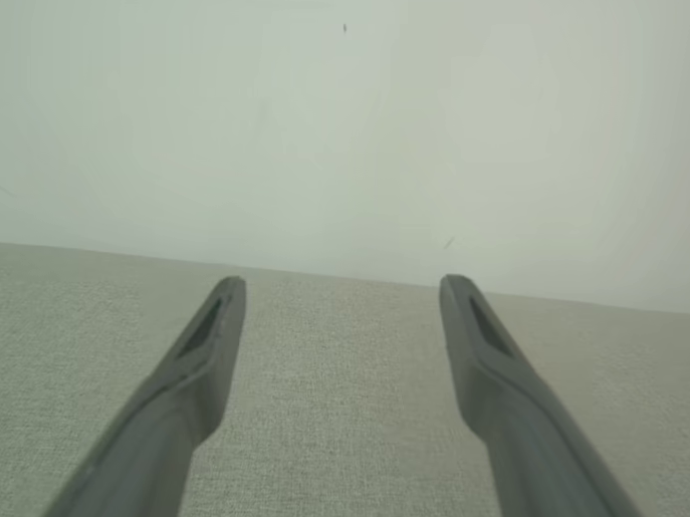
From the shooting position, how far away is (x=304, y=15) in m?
0.560

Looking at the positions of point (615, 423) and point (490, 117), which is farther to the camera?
point (490, 117)

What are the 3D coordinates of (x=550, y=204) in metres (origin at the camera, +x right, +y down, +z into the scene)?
(0.286, -0.076, 0.676)

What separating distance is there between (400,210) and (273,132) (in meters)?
0.195

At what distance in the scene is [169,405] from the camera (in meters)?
0.073

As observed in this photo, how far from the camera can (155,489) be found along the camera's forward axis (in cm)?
6.6

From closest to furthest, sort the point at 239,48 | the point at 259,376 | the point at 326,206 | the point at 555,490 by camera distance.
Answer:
the point at 555,490
the point at 259,376
the point at 239,48
the point at 326,206

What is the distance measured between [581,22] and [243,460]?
619mm

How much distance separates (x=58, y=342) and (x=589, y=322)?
0.484 meters

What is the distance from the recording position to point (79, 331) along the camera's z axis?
0.346m

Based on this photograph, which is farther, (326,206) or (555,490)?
(326,206)

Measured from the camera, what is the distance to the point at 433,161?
0.638 m

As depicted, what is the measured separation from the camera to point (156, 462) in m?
0.066

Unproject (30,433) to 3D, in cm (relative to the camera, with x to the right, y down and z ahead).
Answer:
(-17.4, 9.7, 25.5)

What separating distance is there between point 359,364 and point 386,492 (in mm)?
110

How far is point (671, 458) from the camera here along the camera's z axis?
1.041 ft

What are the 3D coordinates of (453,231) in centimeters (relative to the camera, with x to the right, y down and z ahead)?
(15.1, -3.8, 67.7)

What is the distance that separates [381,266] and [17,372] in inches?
18.66

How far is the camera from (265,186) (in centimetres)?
63.0

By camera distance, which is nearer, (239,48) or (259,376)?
(259,376)

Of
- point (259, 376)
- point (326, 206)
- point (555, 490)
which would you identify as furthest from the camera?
point (326, 206)

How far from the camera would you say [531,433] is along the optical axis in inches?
2.75

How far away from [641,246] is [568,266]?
0.365ft
